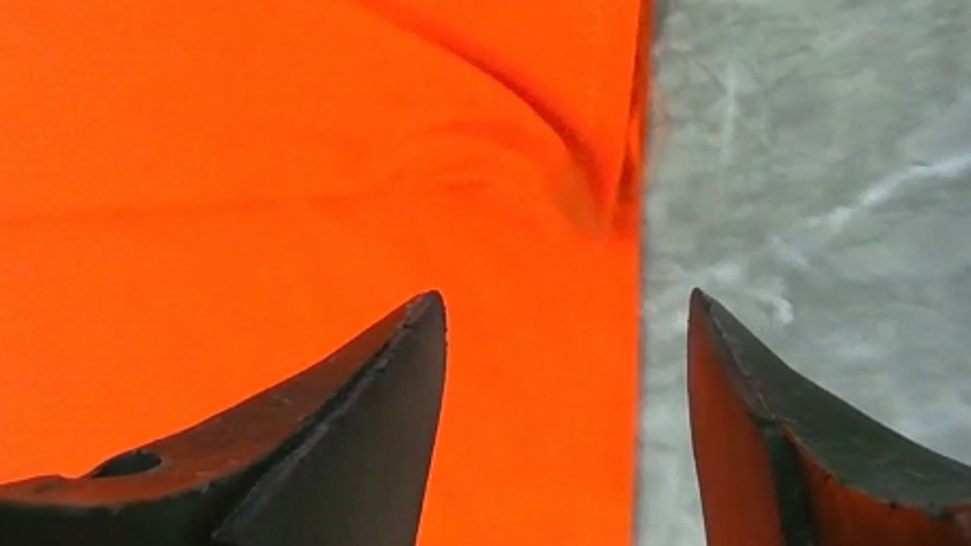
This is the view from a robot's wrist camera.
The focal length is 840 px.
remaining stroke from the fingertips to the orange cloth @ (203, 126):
0.10m.
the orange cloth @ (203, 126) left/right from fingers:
Left 0.11m.
